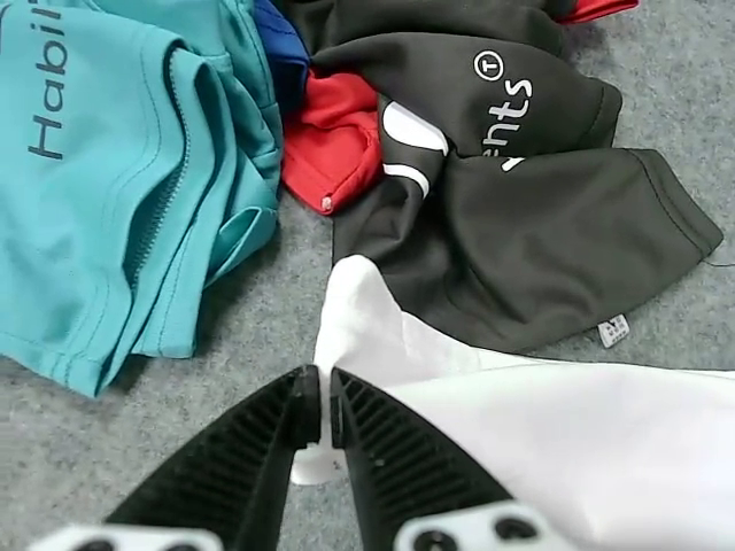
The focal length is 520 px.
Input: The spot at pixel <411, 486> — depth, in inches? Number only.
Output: 3.4
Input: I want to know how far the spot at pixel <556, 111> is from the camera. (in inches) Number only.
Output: 9.2
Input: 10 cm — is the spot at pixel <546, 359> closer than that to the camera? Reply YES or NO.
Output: NO.
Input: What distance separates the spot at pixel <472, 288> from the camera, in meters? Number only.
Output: 0.239
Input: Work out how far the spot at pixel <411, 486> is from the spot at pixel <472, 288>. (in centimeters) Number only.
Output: 16.0
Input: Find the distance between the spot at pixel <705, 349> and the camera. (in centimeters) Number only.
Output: 23.8
